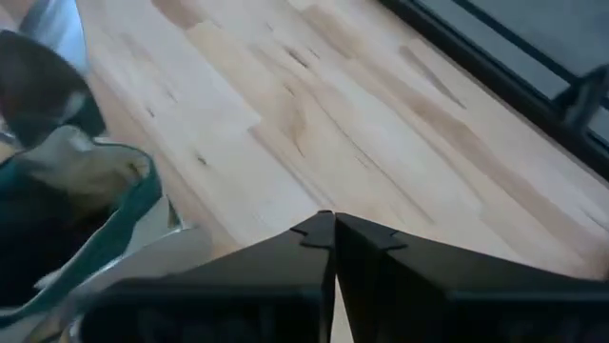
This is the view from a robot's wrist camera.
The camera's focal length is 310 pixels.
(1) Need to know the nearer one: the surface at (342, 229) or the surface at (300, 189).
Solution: The surface at (342, 229)
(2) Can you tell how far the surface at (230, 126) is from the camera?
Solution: 12.2 inches
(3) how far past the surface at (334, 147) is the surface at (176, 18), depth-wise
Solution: 2.2 inches
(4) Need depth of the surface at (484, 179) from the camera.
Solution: 12.1 inches
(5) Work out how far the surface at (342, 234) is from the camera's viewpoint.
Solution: 3.6 inches
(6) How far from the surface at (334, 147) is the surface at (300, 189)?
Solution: 2.2 inches
